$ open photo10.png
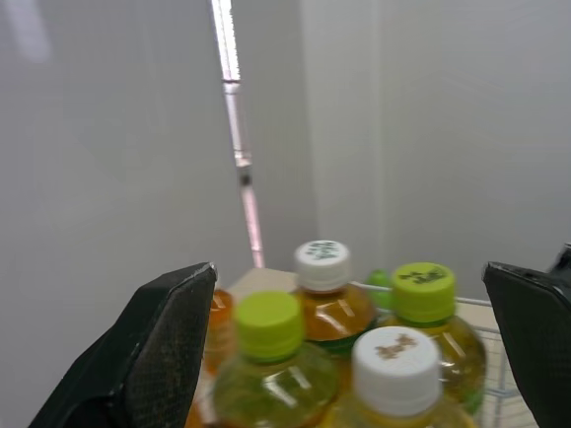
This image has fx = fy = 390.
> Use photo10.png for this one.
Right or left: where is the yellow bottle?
right
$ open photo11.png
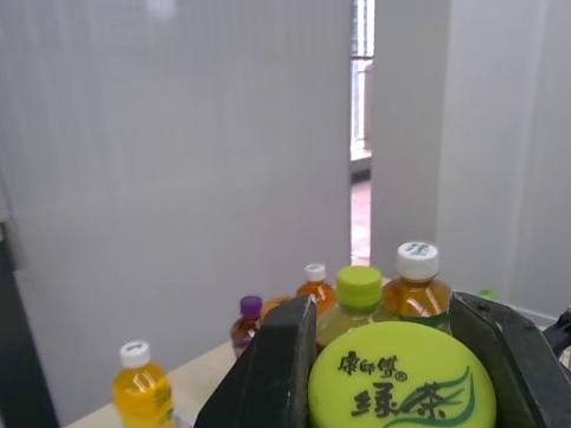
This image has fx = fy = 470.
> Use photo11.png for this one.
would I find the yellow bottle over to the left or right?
left
